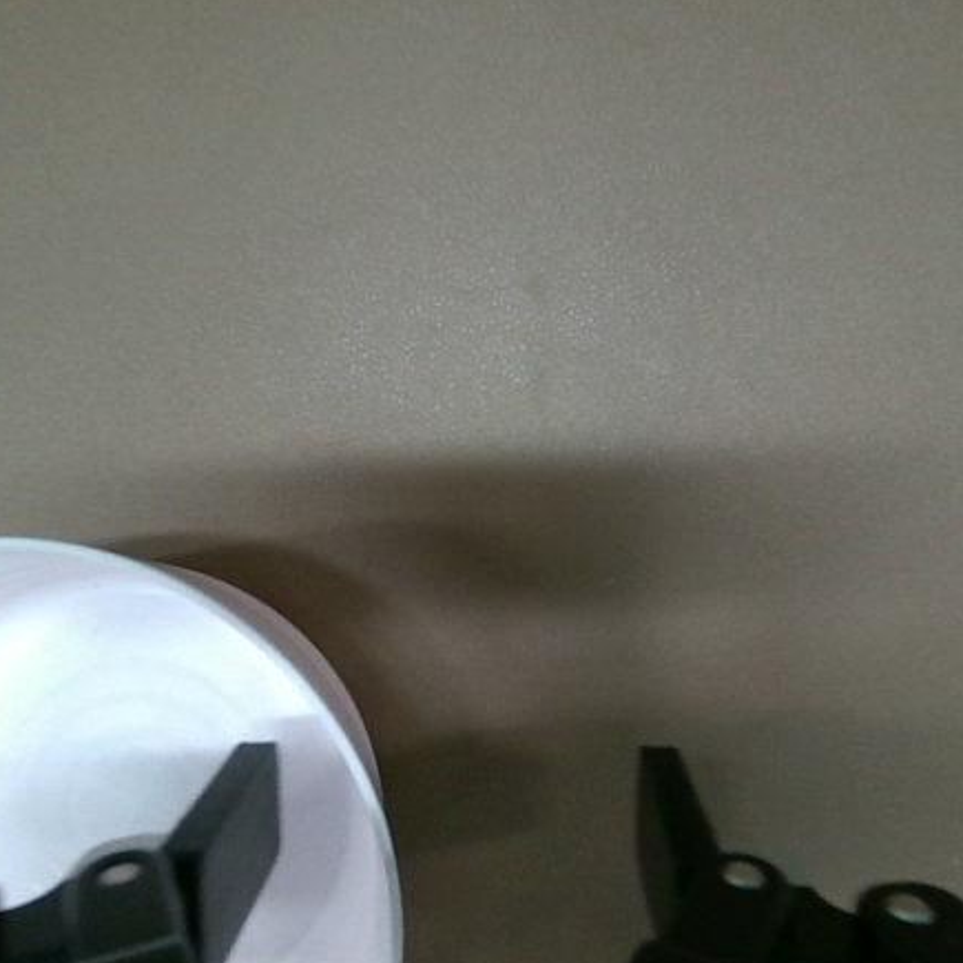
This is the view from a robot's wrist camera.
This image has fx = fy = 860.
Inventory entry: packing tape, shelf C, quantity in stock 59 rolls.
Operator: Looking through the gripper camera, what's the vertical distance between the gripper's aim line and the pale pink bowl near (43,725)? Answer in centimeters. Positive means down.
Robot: -0.7
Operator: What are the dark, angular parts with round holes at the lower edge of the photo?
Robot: Gripper fingers
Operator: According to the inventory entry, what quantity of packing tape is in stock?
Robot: 59 rolls
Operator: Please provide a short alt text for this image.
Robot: A robotic gripper is positioned over a plain surface beside a white, round-rimmed container.
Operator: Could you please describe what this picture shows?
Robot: The picture shows a close view of a greyish-brown surface with soft shadows, a shiny white round container partly in view at the lower left, and two black gripper fingers at the bottom.
